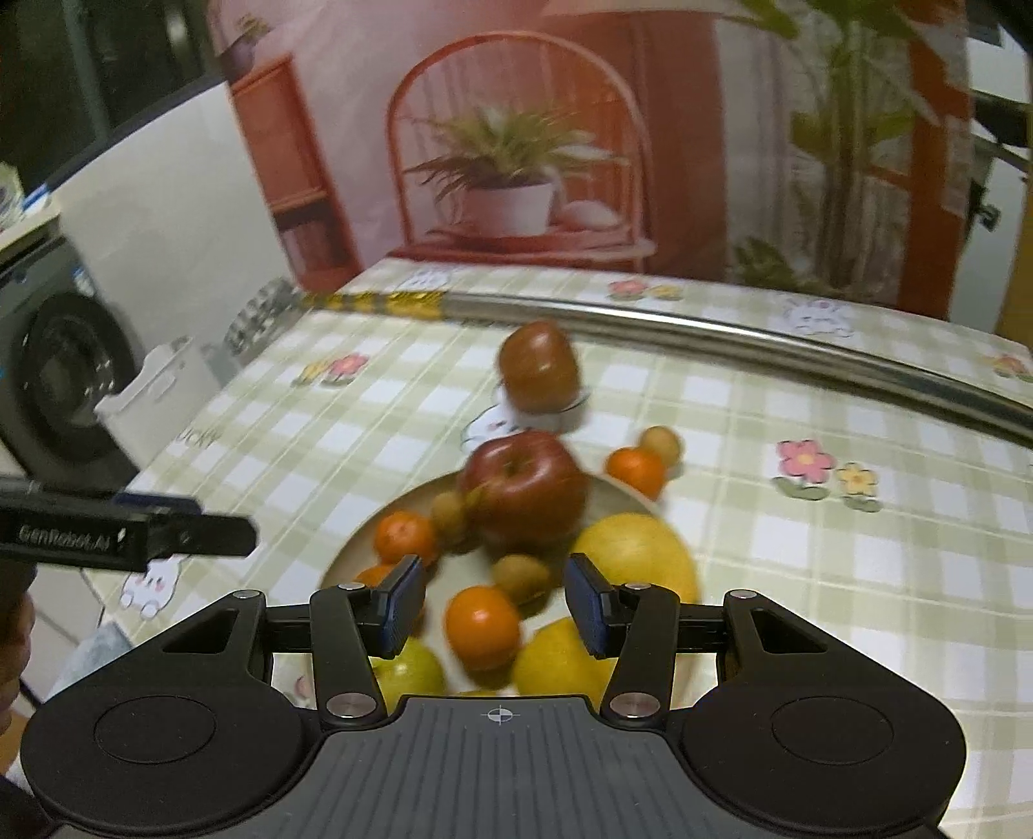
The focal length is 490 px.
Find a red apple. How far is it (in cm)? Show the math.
Pixel: (528, 494)
Opposite edges: (467, 513), (587, 475)
Apparent size = sqrt((587 - 467)**2 + (513 - 475)**2) = 126 px
Physical size ~ 6.2 cm
Distance = focal length * physical size / apparent size = 490 * 6.2 / 126 = 24.1 cm
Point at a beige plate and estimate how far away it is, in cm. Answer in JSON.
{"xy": [346, 549], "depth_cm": 26.4}
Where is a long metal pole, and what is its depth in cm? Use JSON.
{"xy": [711, 336], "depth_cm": 35.5}
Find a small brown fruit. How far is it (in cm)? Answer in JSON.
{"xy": [662, 444], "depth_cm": 28.3}
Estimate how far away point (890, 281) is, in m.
0.495
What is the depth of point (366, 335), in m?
0.507
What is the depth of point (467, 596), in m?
0.215
